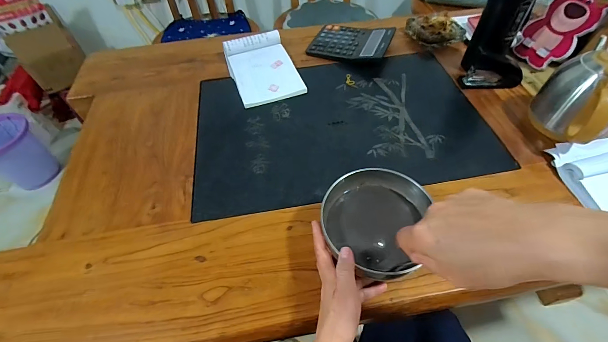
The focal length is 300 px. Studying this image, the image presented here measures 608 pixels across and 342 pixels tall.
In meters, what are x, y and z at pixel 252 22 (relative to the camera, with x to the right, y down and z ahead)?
(-0.242, -0.693, 1.387)

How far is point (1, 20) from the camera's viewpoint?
1157 millimetres

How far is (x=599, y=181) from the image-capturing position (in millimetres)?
638

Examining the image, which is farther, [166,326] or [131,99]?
[131,99]

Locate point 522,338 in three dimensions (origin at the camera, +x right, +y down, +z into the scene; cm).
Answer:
(73.6, 56.3, 99.9)

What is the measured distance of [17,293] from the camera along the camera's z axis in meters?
0.442

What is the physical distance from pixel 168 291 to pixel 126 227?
15.6cm

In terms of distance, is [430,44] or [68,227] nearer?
[68,227]

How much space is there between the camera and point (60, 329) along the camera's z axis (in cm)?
40.9

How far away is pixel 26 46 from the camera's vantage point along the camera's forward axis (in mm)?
1216

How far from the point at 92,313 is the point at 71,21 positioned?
1685 millimetres

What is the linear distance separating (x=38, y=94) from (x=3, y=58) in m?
0.440

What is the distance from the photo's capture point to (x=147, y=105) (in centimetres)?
69.4

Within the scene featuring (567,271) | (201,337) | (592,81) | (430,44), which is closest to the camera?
(567,271)

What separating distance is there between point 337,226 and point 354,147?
223 mm

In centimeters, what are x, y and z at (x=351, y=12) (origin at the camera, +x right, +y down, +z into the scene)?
(22.8, -75.3, 141.3)

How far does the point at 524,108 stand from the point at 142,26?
164.4 cm

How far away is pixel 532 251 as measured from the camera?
0.192 m

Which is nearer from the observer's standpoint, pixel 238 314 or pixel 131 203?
pixel 238 314

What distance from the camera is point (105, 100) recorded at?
704mm

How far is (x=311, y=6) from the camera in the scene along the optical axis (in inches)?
54.36

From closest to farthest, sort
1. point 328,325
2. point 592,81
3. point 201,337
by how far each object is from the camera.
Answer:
1. point 328,325
2. point 201,337
3. point 592,81

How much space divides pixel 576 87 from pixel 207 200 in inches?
27.06
